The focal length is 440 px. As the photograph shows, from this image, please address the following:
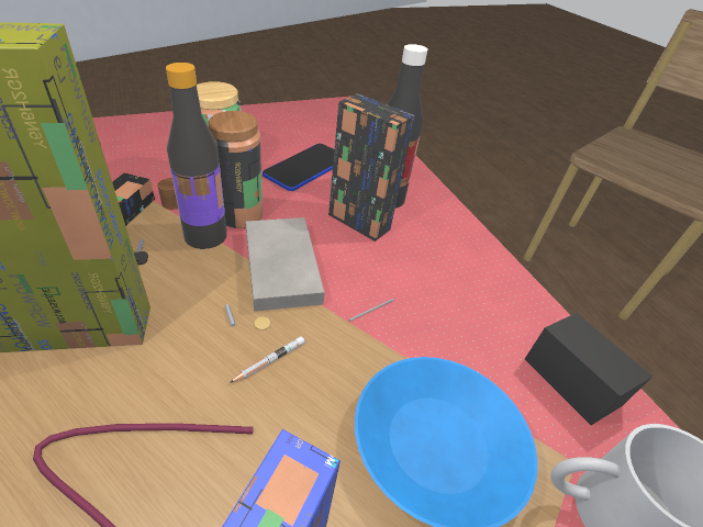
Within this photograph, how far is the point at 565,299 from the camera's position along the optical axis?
168.6 cm

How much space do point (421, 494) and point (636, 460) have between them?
0.634 feet

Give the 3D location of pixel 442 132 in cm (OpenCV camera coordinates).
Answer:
(52.3, -77.2, 262.5)

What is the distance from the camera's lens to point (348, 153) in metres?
0.587

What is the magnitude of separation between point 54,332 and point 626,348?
1.661 meters

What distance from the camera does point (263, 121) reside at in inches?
35.06

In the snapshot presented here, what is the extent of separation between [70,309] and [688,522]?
57.5 centimetres

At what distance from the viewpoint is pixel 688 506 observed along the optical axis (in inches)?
15.20

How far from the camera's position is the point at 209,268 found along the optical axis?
1.838ft

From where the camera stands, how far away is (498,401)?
1.457ft

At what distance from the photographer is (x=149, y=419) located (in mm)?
403

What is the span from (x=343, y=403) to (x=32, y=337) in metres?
0.328

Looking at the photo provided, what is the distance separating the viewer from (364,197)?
60.9cm

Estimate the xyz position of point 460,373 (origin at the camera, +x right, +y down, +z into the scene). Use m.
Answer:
(0.111, 0.113, 0.462)

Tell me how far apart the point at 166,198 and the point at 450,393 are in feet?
1.549

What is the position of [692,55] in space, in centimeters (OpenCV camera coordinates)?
(109.7, -67.6, 152.3)

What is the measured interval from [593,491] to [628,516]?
35 mm

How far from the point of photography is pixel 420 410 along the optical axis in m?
0.444
